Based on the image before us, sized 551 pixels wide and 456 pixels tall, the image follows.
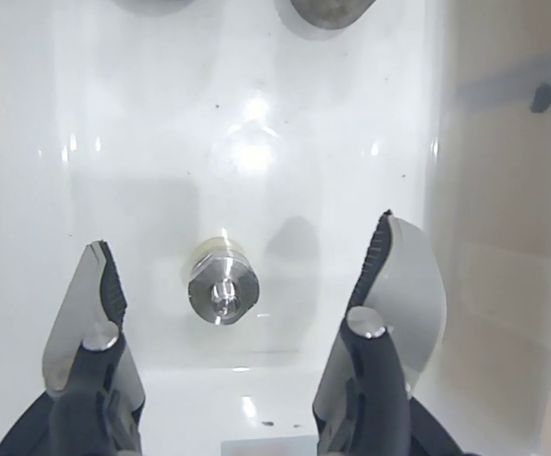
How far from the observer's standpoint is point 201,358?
0.177 m

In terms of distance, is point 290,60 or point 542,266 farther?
point 290,60

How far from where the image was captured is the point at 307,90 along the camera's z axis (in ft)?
0.551

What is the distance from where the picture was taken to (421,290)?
0.311 ft

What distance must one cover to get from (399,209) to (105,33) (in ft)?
0.503

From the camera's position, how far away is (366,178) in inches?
7.01

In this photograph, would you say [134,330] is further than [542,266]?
Yes

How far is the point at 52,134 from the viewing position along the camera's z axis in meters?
0.150

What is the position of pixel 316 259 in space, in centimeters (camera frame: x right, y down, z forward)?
(1.9, 1.5, 18.0)

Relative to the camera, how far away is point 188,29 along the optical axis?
6.12 inches

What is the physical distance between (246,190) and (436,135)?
0.095m

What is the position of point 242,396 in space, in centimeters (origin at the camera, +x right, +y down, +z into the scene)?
(-1.8, 8.5, 18.3)

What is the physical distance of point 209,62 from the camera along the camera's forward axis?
15.9cm

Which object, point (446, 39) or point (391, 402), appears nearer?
point (391, 402)

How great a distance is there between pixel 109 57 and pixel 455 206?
6.61 inches

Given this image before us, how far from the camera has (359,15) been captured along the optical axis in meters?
0.160

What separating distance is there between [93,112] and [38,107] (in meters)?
0.023

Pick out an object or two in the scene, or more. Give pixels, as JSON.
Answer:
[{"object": "small silver fitting", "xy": [225, 295]}]
